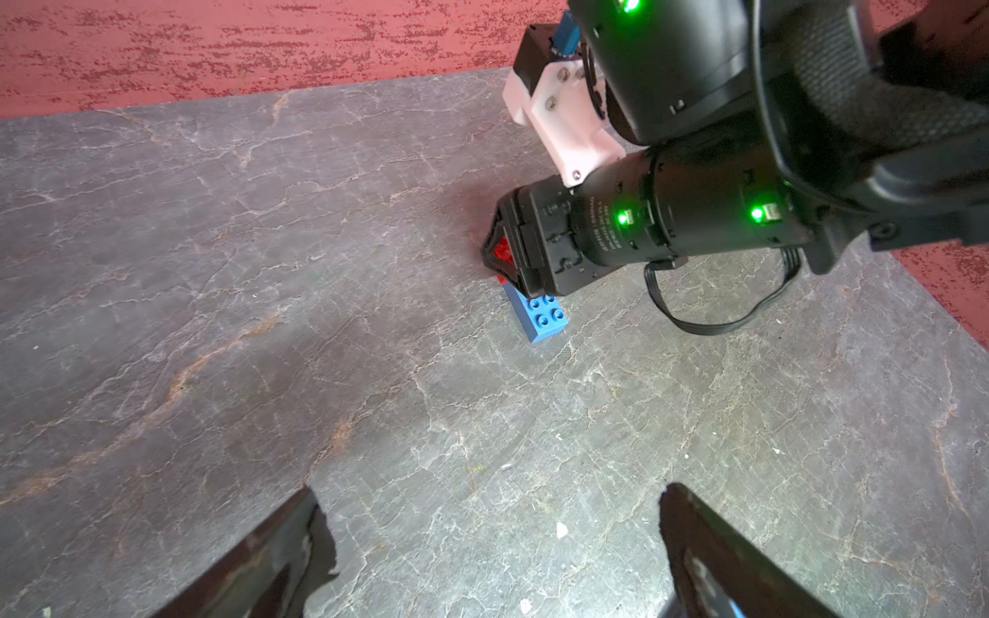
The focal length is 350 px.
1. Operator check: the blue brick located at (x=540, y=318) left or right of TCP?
right
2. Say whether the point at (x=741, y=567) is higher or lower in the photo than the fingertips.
lower
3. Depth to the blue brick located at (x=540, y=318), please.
29.3 cm
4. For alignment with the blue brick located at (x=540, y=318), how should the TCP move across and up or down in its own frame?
right: 4.2 cm, then down: 5.3 cm
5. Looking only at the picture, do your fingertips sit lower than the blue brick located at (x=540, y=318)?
yes
